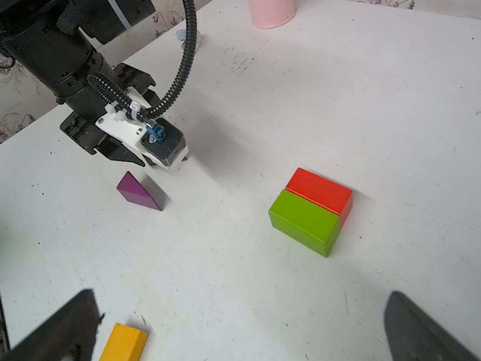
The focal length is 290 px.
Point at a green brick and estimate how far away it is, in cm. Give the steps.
Pixel: (301, 218)
Edges: (295, 239), (314, 204)
Span in pixels = √((314 − 295)² + (239 − 204)²) = 40 px
True span ≈ 3.6 cm
Distance from the camera = focal length × true span / span in pixels = 290 × 3.6 / 40 = 26.1 cm
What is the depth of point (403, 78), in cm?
39.8
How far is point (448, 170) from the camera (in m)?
0.30
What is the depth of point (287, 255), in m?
0.28
